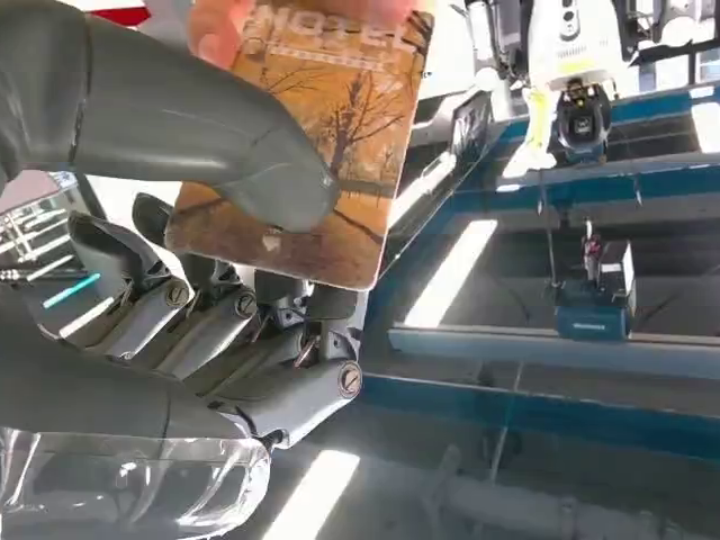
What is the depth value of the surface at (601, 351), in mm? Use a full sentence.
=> The estimated depth of the surface at (601, 351) from the camera is 2241 mm.
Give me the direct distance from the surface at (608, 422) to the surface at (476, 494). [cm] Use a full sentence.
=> The surface at (608, 422) and the surface at (476, 494) are 59.0 cm apart.
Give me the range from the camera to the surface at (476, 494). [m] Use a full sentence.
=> The surface at (476, 494) sits 2.021 m from the camera.
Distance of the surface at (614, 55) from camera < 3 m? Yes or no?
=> yes
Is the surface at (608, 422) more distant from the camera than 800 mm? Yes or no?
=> yes
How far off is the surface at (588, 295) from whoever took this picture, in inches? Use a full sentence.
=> In this image, the depth of the surface at (588, 295) is roughly 83.0 in.
